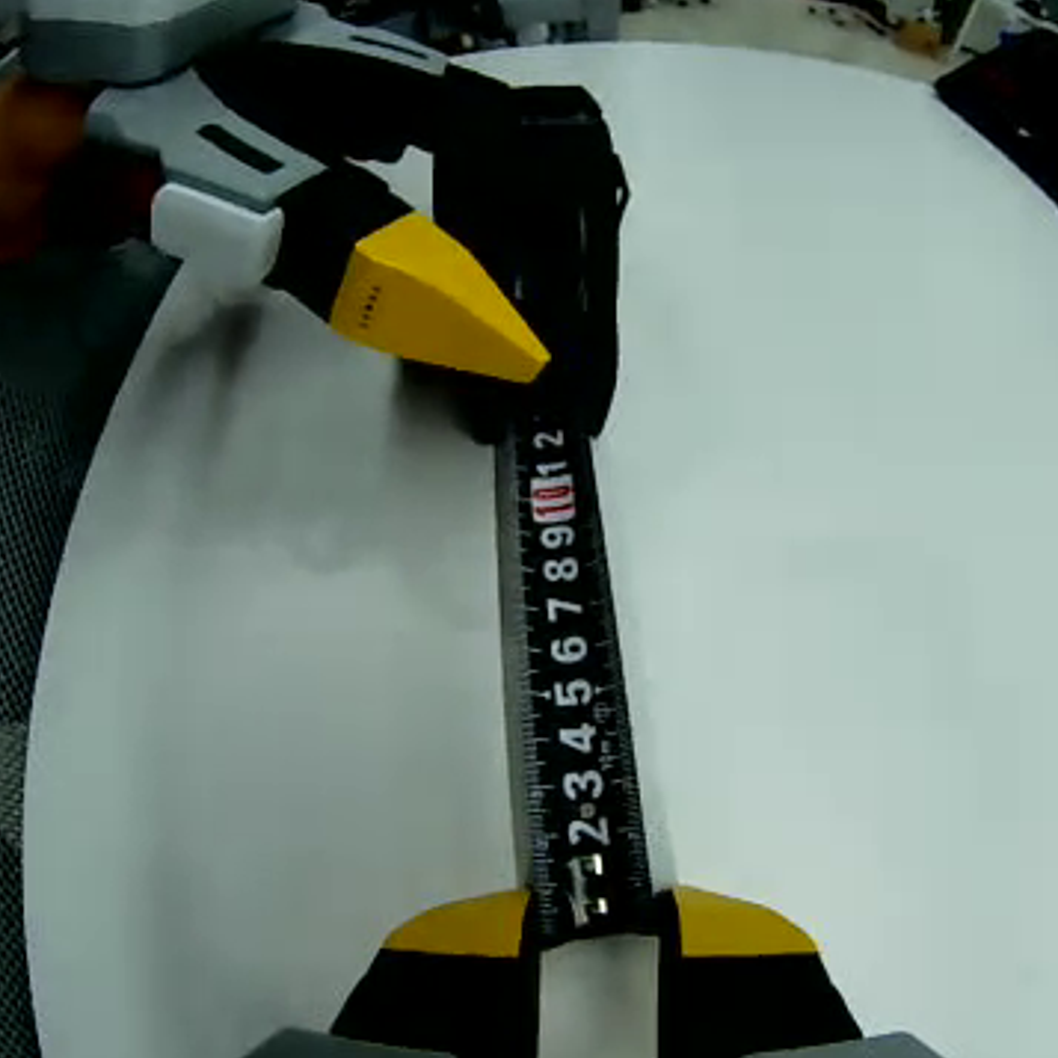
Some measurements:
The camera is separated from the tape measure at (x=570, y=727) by 11.9 centimeters.
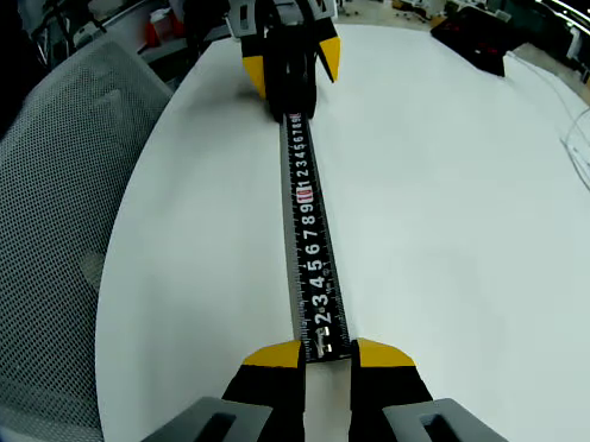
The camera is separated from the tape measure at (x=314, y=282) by 13.5 centimeters.
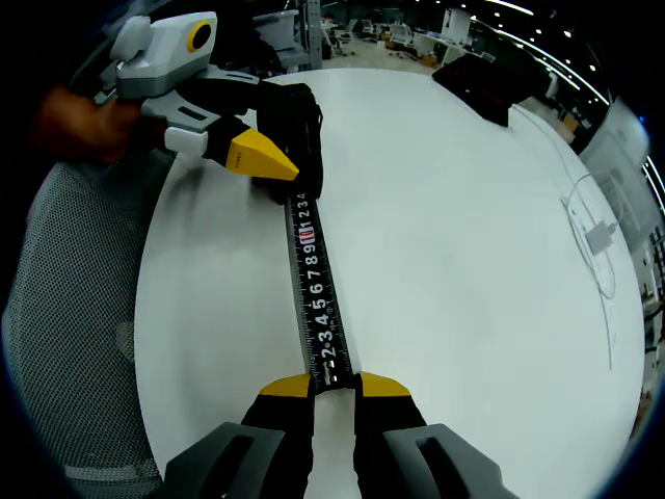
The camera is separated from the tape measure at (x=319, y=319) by 12.1 centimeters.
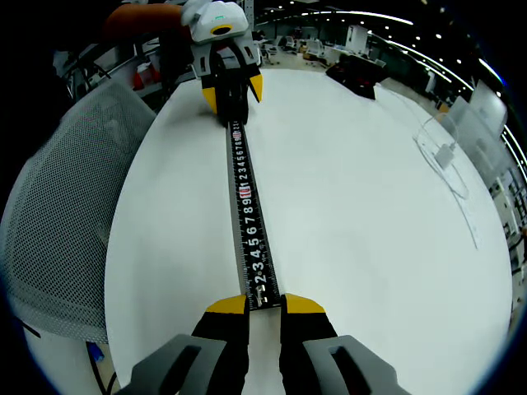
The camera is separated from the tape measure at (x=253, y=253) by 13.3 centimeters.
